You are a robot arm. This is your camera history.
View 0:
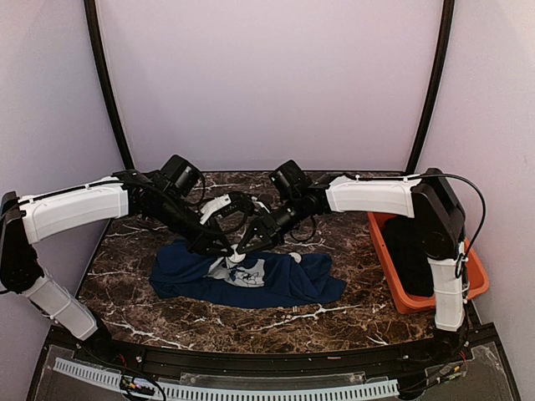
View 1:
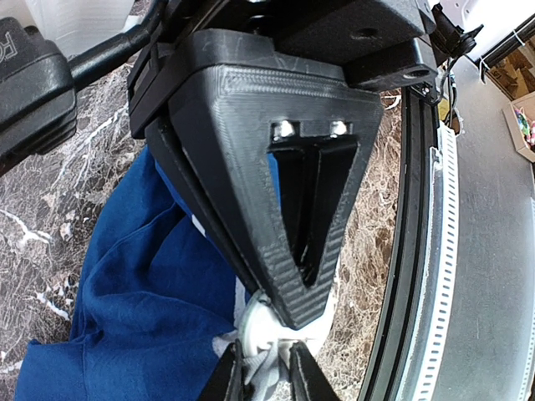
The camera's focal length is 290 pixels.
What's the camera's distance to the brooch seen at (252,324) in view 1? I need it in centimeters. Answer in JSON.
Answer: {"value_cm": 8.2}
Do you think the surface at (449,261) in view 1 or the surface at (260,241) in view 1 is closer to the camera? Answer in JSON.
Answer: {"value": "surface at (260,241) in view 1"}
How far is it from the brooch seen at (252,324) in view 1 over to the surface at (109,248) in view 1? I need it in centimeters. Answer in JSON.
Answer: {"value_cm": 17.3}
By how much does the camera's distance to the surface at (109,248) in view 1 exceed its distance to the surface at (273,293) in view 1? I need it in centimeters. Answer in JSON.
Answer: {"value_cm": 12.9}
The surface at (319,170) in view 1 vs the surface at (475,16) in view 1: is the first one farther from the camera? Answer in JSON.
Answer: {"value": false}
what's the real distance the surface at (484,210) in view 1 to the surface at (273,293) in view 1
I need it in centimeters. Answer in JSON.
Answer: {"value_cm": 48.6}
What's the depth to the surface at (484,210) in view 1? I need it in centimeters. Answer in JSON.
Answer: {"value_cm": 38.5}
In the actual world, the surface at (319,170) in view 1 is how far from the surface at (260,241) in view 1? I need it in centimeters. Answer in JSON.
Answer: {"value_cm": 3.6}
